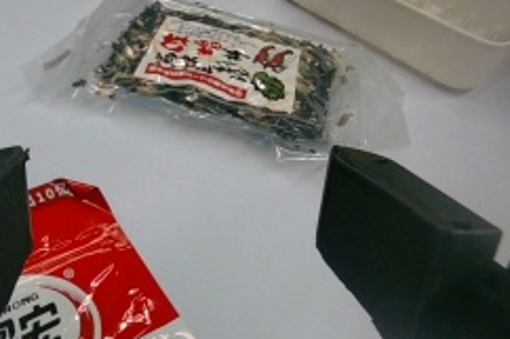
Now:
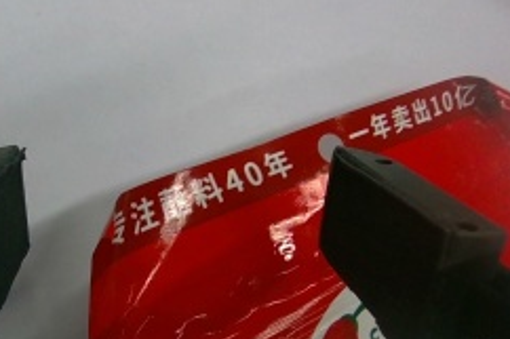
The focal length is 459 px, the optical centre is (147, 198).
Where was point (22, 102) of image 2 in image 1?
out of view
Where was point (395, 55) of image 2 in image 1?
[58, 173]
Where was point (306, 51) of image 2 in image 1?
out of view
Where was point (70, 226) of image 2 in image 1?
out of view
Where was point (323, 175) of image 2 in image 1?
out of view
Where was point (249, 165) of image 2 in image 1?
out of view
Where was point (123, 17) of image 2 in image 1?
out of view
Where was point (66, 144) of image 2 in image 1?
out of view
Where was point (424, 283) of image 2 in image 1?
on the gripper
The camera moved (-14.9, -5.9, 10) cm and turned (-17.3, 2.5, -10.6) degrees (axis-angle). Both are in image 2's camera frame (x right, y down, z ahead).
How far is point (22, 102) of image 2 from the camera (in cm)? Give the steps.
In image 1: out of view, so can't triangulate
Estimated depth ≈ 12.5 cm
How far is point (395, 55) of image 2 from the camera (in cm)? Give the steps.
In image 1: (58, 173)
Lens distortion: small
With the camera's turn undone = (58, 173) rotated by (17.3, -2.5, 10.6) degrees = (50, 7)
Shift in x = 50 − 395 = -345 px
Pixels from centre = 50 − 147 = -97 px
Depth = (focal length × move right − pixels from centre × move ahead) / shift = (459 × (-14.9) − (-97) × 10) / (-345) = (-6839.1 − (-970)) / (-345) = -5869.1 / (-345) = 17.0 cm
